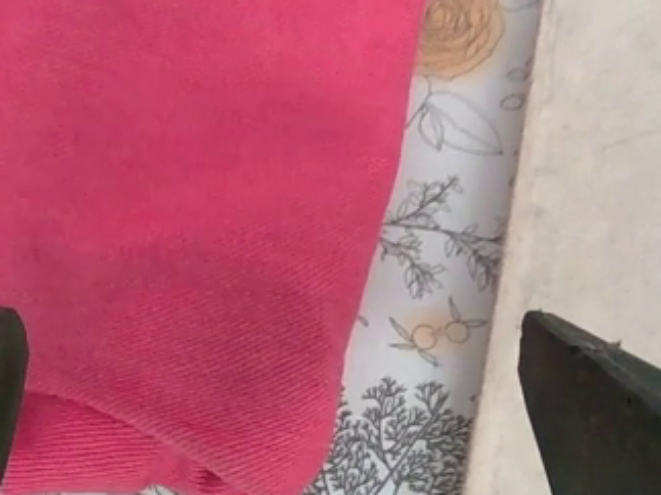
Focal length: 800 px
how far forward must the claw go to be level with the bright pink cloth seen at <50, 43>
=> It's 6.1 cm.
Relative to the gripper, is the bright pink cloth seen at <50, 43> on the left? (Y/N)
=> Y.
